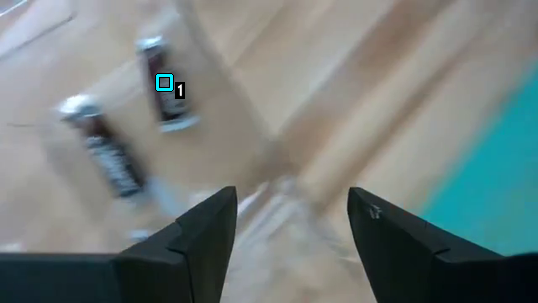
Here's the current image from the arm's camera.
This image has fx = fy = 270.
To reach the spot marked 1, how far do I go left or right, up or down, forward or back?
left 0.098 m, up 0.034 m, forward 0.132 m
